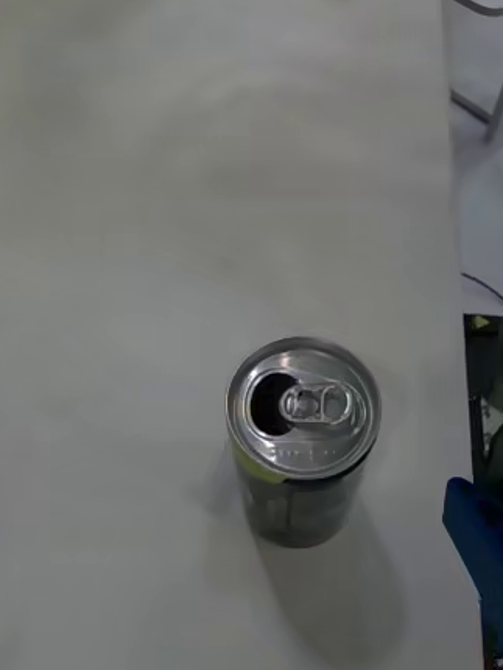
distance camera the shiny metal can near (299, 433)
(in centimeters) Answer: 20.5cm, roughly.
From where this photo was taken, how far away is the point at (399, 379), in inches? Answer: Somewhere near 12.8in.
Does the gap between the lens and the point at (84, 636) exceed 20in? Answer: No
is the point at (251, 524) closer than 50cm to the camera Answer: Yes
